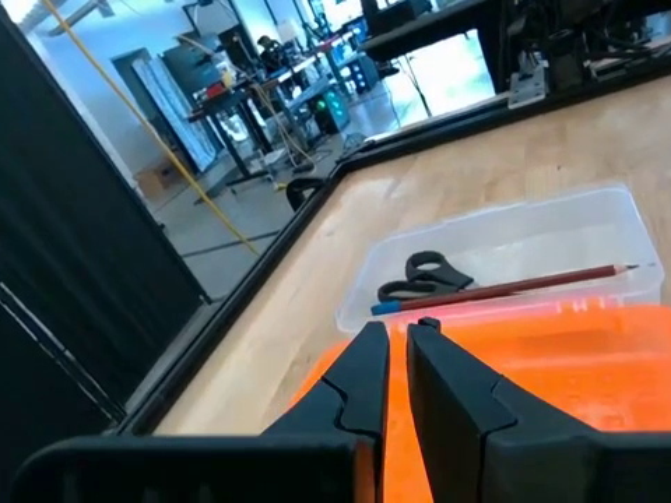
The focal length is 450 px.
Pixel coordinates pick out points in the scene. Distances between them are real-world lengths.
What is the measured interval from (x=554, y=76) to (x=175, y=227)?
3900 mm

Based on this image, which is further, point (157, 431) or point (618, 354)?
point (157, 431)

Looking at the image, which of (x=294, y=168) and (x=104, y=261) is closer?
(x=104, y=261)

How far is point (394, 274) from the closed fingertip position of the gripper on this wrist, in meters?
0.30

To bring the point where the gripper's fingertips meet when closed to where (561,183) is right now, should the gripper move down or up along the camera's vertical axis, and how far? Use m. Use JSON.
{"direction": "up", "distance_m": 0.088}

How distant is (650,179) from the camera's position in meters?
0.39

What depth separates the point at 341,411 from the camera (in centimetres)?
6.4

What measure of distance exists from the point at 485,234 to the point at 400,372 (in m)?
0.15

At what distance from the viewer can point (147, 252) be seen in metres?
2.24

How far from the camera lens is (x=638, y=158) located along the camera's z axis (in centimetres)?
42.8

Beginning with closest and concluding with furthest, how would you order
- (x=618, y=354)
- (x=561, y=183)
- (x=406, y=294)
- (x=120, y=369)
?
(x=618, y=354) → (x=406, y=294) → (x=561, y=183) → (x=120, y=369)

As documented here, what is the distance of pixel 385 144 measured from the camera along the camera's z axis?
2.569ft

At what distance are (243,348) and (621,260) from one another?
0.34 metres

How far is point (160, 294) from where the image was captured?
7.281 ft

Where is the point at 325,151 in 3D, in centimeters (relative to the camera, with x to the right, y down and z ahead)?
(-8.2, -81.0, 369.1)

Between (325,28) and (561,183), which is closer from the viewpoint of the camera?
(561,183)

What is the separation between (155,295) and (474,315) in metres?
2.13

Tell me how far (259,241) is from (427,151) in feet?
7.58

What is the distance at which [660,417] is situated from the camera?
21.1 centimetres

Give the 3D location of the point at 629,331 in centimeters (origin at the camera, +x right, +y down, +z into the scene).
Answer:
(16.2, 4.4, 24.3)

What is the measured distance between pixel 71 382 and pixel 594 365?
187.4 centimetres

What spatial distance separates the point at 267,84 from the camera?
365.2 cm

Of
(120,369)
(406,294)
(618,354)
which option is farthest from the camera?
(120,369)

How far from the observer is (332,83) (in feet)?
13.17

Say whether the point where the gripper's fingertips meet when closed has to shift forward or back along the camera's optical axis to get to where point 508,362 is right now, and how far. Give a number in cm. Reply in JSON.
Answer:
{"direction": "forward", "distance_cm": 17.1}

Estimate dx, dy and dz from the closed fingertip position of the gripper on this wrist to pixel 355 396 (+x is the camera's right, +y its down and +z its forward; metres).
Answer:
(-0.010, 0.002, -0.040)

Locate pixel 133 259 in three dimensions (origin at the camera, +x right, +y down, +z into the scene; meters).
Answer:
(-0.944, 0.036, 2.145)
